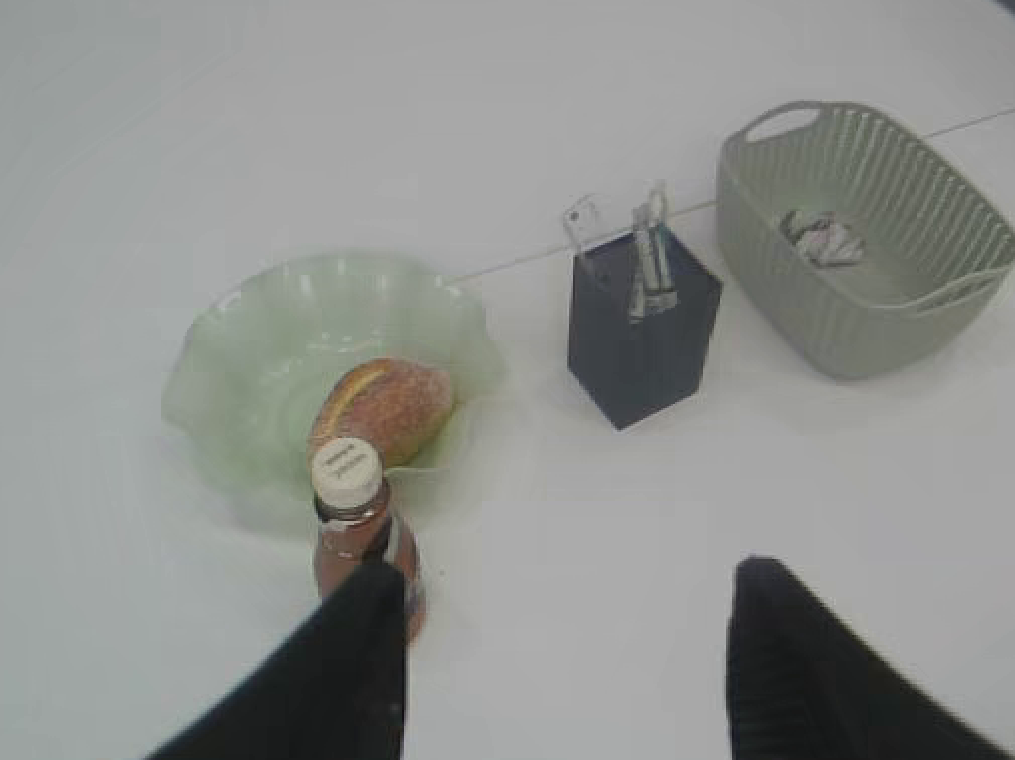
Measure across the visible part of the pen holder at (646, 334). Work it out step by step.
Physical span ≈ 9.5 cm
Edges: (569, 325), (709, 335)
Span in pixels = √((709 − 569)² + (335 − 325)²) = 140 px
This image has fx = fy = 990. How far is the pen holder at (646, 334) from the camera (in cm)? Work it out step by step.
Depth = focal length × physical span ÷ span in pixels = 990 × 9.5 ÷ 140 = 67.2 cm
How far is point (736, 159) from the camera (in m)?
0.769
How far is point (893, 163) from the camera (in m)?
0.778
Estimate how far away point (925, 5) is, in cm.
103.5
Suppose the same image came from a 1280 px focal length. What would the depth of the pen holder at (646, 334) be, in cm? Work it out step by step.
Depth = focal length × physical span ÷ span in pixels = 1280 × 9.5 ÷ 140 = 86.9 cm
